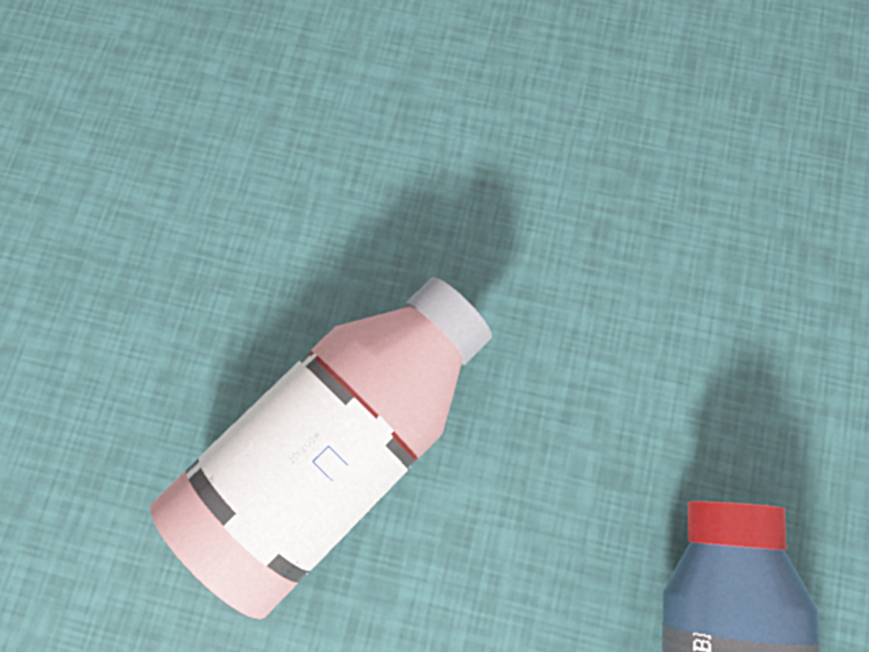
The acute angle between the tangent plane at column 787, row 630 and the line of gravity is 75 degrees.
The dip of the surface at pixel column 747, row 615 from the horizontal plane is 15 degrees.
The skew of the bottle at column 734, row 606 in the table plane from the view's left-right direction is 85 degrees.
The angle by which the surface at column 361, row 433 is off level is 23 degrees.
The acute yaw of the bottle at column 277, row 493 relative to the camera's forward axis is 45 degrees.
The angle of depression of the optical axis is 76 degrees.
